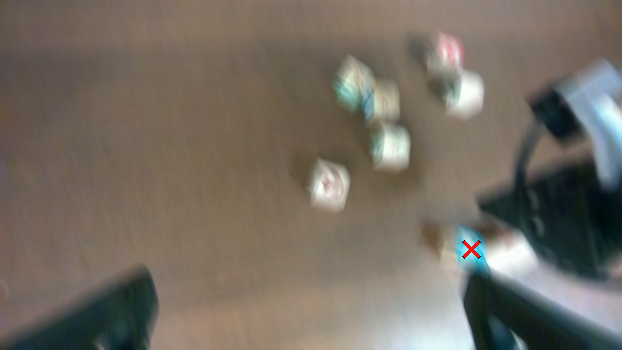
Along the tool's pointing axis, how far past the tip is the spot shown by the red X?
Around 0.197 m.
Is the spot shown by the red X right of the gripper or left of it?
Right.
